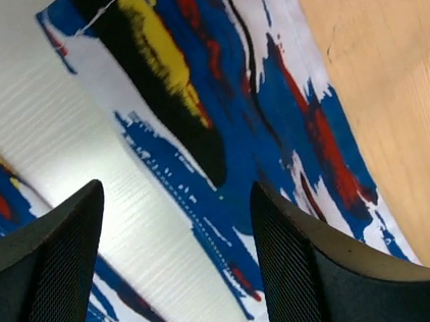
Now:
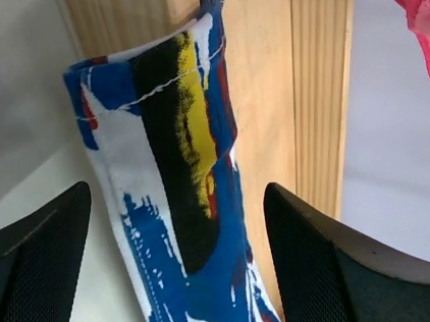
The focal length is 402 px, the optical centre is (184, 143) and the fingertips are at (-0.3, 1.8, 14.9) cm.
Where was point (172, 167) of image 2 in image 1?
[149, 82]
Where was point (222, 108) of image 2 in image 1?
[182, 19]
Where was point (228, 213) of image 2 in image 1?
[224, 120]
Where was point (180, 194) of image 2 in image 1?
[169, 107]
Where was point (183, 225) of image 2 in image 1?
[189, 138]
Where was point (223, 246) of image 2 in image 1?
[233, 153]
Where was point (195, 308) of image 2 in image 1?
[241, 223]
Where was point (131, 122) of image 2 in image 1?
[93, 45]
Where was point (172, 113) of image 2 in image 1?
[128, 32]
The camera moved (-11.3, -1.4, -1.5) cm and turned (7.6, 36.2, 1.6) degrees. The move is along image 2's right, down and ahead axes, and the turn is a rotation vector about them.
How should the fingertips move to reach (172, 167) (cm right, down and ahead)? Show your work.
Same point in image 1: (149, 82)
Lens distortion: small
Without the rotation = (149, 82) rotated by (-7.6, -36.2, -1.6) degrees = (-167, 133)
Shift in x = -167 - 172 = -339 px
Pixels from centre = -167 - 184 = -351 px
Depth = (focal length × move right - pixels from centre × move ahead) / shift = (402 × (-11.3) - (-351) × (-1.5)) / (-339) = (-4542.6 - 526.5) / (-339) = -5069.1 / (-339) = 15.0 cm
Right of the camera = (x - centre x) × depth / focal length = (172 - 184) × 15.0 / 402 = -0.4 cm
Down from the camera = (y - centre y) × depth / focal length = (167 - 143) × 15.0 / 402 = 0.9 cm
From the fingertips = (right, down, depth) - fingertips = (-0.4, 0.9, 15.0) - (-0.3, 1.8, 14.9) = (-0.1, -0.9, 0.1) cm
Between the fingers? maybe
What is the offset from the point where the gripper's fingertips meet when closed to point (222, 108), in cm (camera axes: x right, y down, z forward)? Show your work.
Same point in image 1: (182, 19)
Lens distortion: small
Without the rotation = (182, 19) rotated by (-7.6, -36.2, -1.6) degrees = (-112, 59)
Shift in x = -112 - 222 = -334 px
Pixels from centre = -112 - 184 = -296 px
Depth = (focal length × move right - pixels from centre × move ahead) / shift = (402 × (-11.3) - (-296) × (-1.5)) / (-334) = (-4542.6 - 444) / (-334) = -4986.6 / (-334) = 14.9 cm
Right of the camera = (x - centre x) × depth / focal length = (222 - 184) × 14.9 / 402 = 1.4 cm
Down from the camera = (y - centre y) × depth / focal length = (108 - 143) × 14.9 / 402 = -1.3 cm
From the fingertips = (right, down, depth) - fingertips = (1.4, -1.3, 14.9) - (-0.3, 1.8, 14.9) = (1.7, -3.1, 0.0) cm
Between the fingers? no
